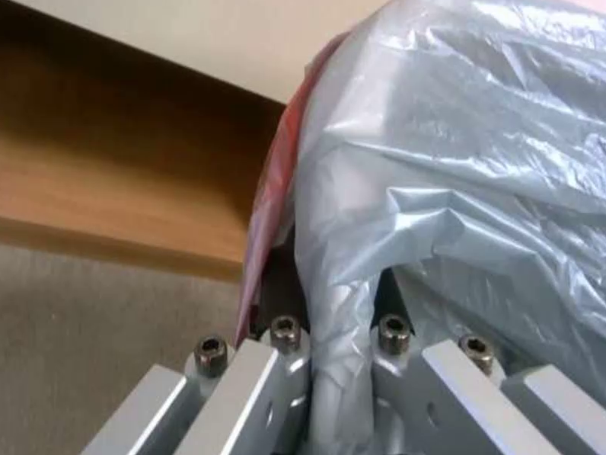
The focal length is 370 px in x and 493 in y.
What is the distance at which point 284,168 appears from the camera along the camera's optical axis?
14.1 centimetres

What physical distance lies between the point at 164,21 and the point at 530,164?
0.21 metres

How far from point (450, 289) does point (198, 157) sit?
42.2 cm

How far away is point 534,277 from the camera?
15.2cm

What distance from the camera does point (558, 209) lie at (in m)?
0.15

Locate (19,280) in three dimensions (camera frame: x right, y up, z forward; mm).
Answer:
(-330, -46, 413)

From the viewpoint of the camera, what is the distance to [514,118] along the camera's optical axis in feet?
0.48

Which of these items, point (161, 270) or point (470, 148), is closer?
point (470, 148)

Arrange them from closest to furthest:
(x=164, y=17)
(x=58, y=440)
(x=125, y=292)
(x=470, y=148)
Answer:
(x=470, y=148), (x=164, y=17), (x=58, y=440), (x=125, y=292)

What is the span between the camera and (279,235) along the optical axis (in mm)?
140

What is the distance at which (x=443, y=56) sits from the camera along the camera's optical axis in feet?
0.47

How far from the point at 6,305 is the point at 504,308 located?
48.2 centimetres

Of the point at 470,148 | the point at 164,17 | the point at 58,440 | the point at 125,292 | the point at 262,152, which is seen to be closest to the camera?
the point at 470,148

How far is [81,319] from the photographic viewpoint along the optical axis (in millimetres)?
429

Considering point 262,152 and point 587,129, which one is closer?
point 587,129

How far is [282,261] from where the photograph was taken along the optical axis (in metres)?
0.13

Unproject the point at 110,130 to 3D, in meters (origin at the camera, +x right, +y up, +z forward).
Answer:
(-0.248, 0.093, 0.465)

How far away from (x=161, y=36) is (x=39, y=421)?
335mm

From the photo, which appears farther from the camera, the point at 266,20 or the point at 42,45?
the point at 42,45

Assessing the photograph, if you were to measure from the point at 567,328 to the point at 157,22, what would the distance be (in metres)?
0.24

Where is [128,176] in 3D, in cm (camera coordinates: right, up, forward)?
(-21.8, 4.8, 45.3)

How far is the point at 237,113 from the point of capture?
587 millimetres
